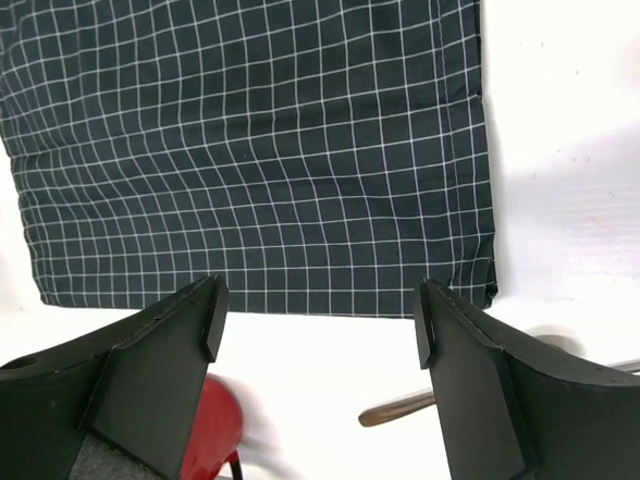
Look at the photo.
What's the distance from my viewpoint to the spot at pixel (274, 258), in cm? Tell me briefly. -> Roughly 31.9 cm.
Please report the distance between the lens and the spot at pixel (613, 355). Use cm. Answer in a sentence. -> I'd estimate 25.6 cm.
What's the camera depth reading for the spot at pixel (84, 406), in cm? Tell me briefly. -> Depth: 7.3 cm.
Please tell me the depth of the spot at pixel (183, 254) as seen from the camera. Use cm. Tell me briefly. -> Roughly 35.0 cm from the viewpoint.
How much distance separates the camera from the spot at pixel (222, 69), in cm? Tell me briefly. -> 29.0 cm or so.
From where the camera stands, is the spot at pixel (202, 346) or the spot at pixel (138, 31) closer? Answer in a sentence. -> Pretty sure it's the spot at pixel (202, 346).
